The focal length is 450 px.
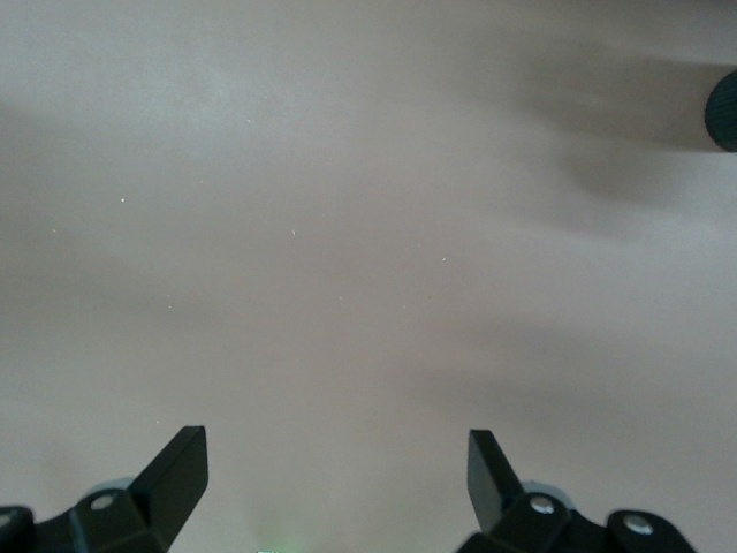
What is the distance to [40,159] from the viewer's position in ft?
1.823

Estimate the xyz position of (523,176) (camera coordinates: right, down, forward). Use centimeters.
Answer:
(18.4, -12.3, 53.9)

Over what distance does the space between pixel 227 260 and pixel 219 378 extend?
6.47 inches

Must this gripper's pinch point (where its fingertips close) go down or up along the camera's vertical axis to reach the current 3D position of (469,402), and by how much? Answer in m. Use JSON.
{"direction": "down", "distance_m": 0.108}

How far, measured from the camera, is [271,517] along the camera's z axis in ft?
2.130

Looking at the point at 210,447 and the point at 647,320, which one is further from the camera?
the point at 210,447

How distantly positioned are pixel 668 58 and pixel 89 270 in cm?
75.6

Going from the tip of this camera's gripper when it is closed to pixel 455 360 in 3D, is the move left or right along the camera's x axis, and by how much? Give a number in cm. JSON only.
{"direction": "right", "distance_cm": 12.2}

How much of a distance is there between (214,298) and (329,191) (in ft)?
0.680

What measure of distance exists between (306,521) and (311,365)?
9.60 inches

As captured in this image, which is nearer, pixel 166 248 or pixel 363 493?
pixel 166 248

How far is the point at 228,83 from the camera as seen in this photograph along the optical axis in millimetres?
530

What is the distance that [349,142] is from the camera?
53.8cm

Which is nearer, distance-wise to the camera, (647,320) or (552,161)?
(552,161)

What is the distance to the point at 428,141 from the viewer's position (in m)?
0.535

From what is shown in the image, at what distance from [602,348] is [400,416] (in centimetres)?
28.2

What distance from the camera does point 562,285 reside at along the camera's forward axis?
56.4 centimetres

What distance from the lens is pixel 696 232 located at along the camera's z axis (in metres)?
0.544

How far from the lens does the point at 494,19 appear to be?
1.657ft

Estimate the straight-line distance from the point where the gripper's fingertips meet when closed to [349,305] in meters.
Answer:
0.417

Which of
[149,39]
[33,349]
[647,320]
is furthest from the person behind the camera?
[33,349]

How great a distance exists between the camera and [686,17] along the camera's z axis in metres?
0.497

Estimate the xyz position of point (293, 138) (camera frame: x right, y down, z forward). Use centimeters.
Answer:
(-9.5, -16.9, 54.0)

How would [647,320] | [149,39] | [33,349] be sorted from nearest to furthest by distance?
[149,39], [647,320], [33,349]

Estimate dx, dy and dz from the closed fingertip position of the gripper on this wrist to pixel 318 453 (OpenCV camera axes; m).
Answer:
(-0.064, 0.186, 0.461)

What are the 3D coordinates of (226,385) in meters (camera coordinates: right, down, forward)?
(-0.199, 0.147, 0.609)

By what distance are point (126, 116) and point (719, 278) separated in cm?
76.4
